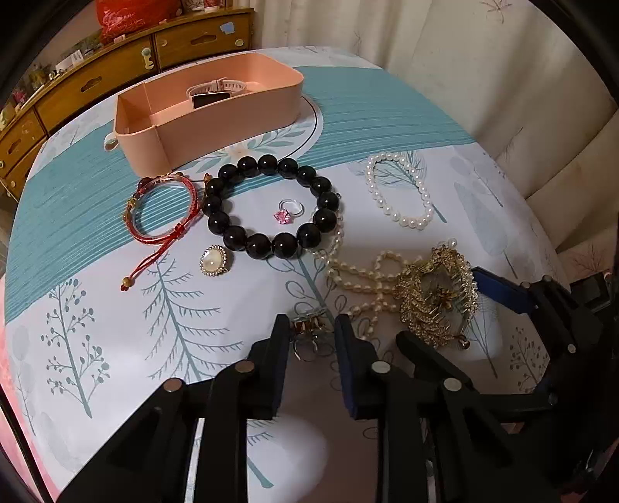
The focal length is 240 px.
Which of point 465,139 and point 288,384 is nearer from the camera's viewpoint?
point 288,384

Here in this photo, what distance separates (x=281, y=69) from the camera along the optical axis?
0.627 ft

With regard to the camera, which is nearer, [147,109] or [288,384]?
[288,384]

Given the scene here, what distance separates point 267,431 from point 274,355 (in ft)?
0.193

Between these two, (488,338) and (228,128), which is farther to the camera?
(228,128)

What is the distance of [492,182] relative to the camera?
0.228m

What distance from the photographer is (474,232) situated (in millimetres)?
184

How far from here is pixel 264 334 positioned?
0.419 feet

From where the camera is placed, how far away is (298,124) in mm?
208

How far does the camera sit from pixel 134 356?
0.109 m

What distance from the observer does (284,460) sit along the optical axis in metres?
0.098

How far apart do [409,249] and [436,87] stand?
1.107 feet

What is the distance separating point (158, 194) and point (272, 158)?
0.095 metres

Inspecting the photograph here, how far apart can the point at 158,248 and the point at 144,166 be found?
0.246 feet

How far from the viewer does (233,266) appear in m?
0.141

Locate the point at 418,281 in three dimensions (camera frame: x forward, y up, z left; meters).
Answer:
(0.143, -0.012, -0.072)

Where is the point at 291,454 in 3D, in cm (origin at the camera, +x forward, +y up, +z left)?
(10.1, -10.7, 0.9)
